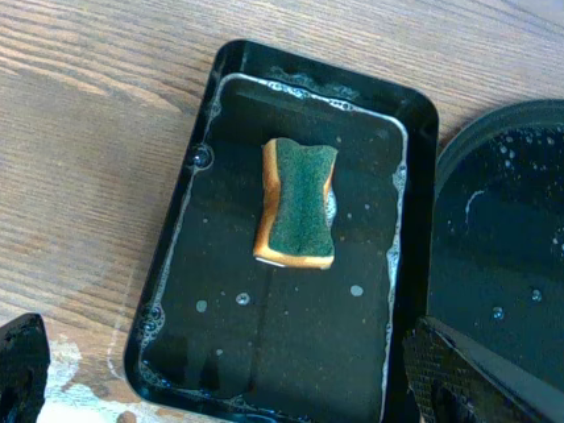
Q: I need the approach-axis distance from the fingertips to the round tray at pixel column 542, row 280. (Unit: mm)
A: 206 mm
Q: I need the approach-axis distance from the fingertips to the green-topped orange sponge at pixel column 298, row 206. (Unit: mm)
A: 198 mm
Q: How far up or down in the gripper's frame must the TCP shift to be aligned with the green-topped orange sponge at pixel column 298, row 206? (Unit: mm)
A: down by 75 mm
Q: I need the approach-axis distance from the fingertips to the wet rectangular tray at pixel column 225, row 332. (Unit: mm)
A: 150 mm
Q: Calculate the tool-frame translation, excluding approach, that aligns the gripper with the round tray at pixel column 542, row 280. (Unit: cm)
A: right by 25.5 cm; down by 14.7 cm
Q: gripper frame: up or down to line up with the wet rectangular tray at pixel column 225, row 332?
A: down
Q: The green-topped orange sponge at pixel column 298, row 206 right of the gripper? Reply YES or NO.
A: YES
